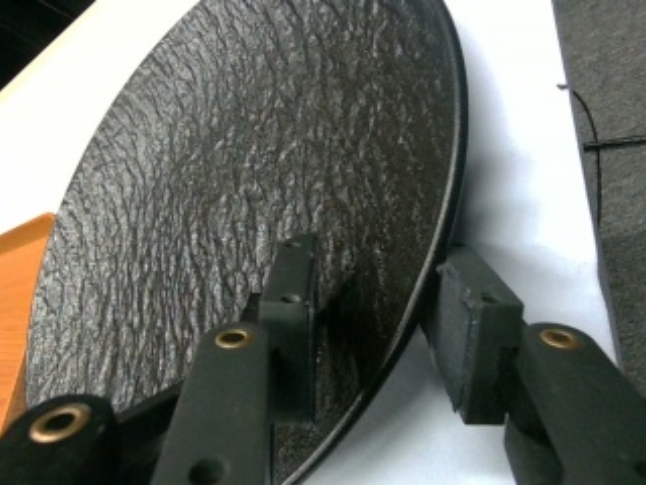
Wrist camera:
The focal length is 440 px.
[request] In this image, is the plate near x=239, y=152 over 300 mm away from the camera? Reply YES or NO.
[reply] NO
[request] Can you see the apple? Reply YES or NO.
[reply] NO
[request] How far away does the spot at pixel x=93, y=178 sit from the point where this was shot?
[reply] 214 mm
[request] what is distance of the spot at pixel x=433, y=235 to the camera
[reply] 82 mm
